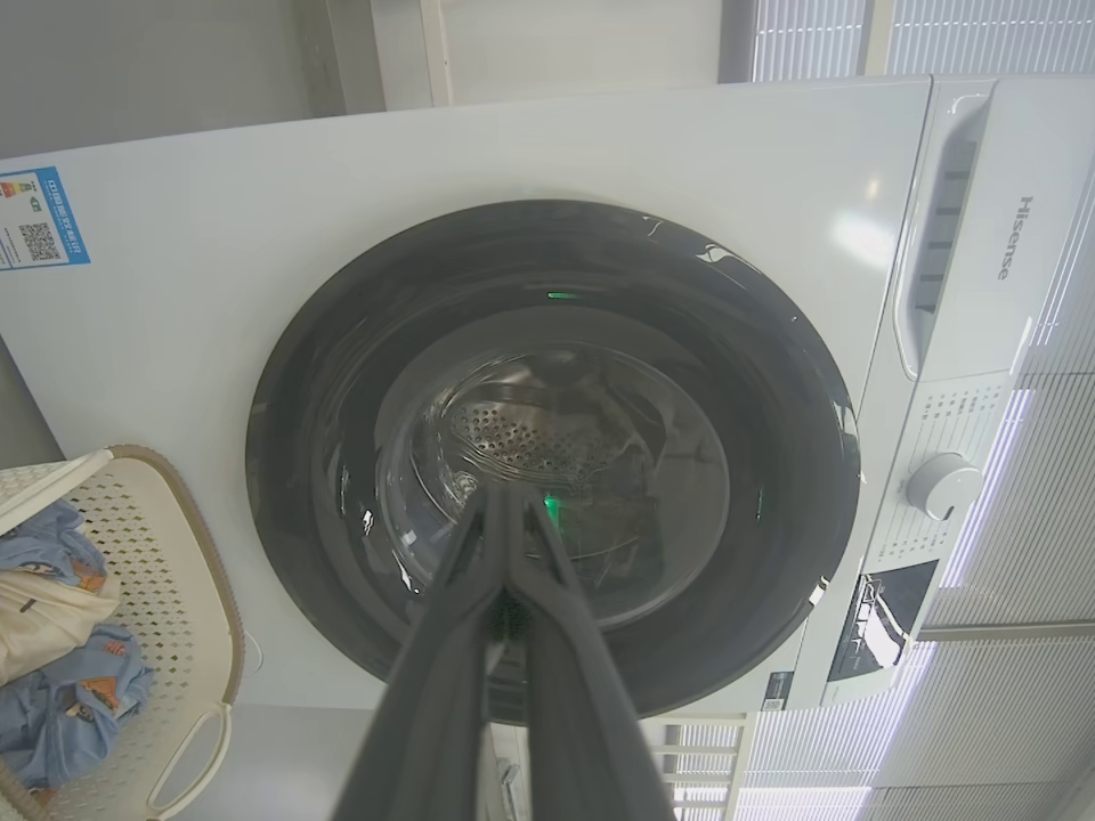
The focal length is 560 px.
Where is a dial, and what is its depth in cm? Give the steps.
Position in the image: (937, 485)
Opposite edges: (922, 511), (967, 460)
Apparent span = sqrt((967 - 922)^2 + (511 - 460)^2) = 68 px
Physical span ≈ 5.4 cm
Depth = focal length * physical span / apparent span = 560 * 5.4 / 68 = 44.5 cm
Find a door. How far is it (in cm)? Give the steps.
Position in the image: (303, 376)
Opposite edges: (251, 409), (857, 491)
Apparent span = sqrt((857 - 251)^2 + (491 - 409)^2) = 612 px
Physical span ≈ 46.3 cm
Depth = focal length * physical span / apparent span = 560 * 46.3 / 612 = 42.4 cm
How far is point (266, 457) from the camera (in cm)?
44.5
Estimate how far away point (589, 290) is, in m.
0.390
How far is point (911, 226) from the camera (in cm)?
37.2
